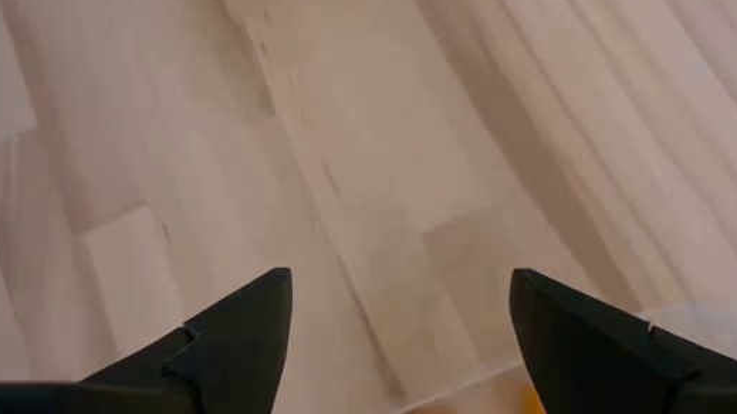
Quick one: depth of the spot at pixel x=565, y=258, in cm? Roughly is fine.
The spot at pixel x=565, y=258 sits 26 cm from the camera.
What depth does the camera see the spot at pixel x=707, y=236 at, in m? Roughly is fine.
The distance between the lens and the spot at pixel x=707, y=236 is 0.26 m.
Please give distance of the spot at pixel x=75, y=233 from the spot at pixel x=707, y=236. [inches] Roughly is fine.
The distance from the spot at pixel x=75, y=233 to the spot at pixel x=707, y=236 is 14 in.
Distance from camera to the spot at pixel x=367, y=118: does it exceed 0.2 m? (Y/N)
Y
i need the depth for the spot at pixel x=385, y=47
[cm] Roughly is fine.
Relative to the camera, the spot at pixel x=385, y=47 sits at a depth of 29 cm.
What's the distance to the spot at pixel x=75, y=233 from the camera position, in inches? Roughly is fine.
The camera is separated from the spot at pixel x=75, y=233 by 10 in.
